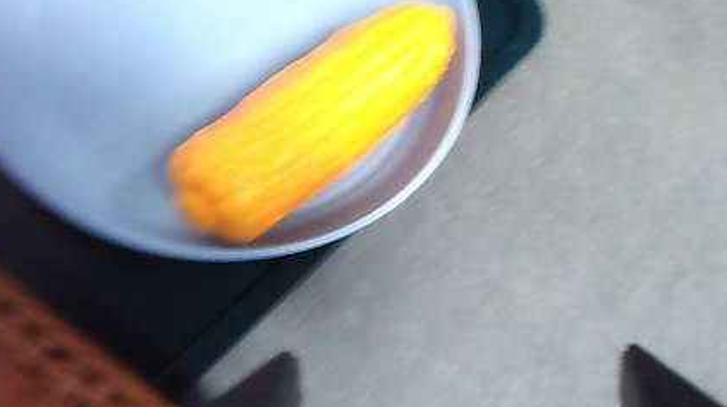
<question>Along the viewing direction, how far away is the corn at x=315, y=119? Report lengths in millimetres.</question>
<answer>293 mm</answer>
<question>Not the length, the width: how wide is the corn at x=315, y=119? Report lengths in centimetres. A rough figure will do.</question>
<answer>5 cm</answer>
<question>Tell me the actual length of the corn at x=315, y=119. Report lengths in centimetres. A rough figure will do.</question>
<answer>14 cm</answer>
